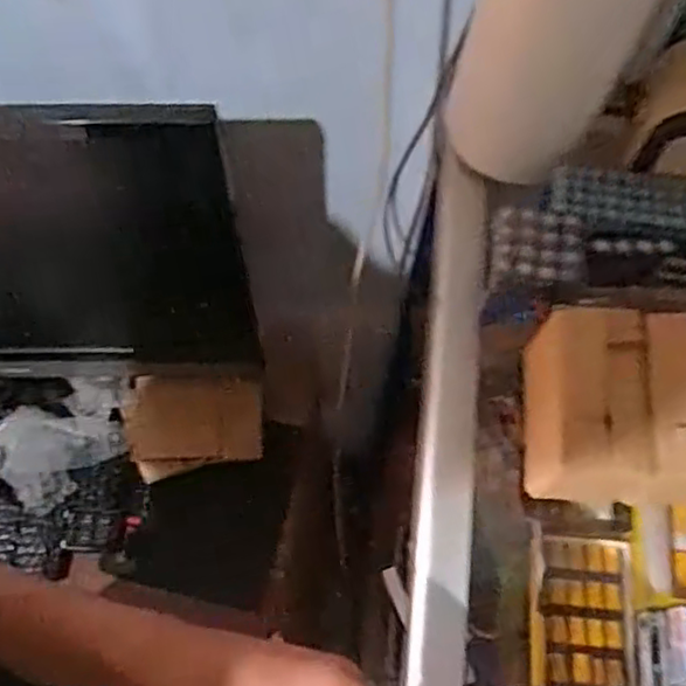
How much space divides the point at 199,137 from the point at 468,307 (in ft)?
0.734

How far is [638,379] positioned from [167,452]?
1.817 ft

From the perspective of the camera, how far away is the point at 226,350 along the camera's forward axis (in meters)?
0.814

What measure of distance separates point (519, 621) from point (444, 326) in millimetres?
410

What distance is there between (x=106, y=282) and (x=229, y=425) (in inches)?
8.54

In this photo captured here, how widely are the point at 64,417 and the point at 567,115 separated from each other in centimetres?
56.9

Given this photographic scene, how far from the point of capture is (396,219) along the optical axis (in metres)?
0.774

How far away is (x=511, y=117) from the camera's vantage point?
551 mm

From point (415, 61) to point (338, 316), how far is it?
0.290 m

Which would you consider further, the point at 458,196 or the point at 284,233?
the point at 284,233

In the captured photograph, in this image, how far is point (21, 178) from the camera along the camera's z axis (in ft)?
2.004

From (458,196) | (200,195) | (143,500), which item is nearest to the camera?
(458,196)

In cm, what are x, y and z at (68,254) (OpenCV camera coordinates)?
(-24.2, -7.3, 69.5)

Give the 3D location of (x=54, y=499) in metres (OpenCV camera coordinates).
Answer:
(-0.302, 0.166, 0.783)

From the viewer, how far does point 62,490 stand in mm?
783

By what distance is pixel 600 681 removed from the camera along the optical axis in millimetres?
604

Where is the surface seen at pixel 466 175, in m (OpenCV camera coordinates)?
(0.085, -0.111, 0.560)

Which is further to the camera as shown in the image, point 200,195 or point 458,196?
point 200,195

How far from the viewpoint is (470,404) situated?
0.484 meters

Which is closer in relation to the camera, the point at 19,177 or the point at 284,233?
the point at 19,177

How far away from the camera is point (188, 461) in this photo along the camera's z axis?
840 millimetres

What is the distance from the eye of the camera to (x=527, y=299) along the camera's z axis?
49.3cm

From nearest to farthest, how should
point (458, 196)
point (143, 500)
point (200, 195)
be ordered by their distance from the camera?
point (458, 196), point (200, 195), point (143, 500)
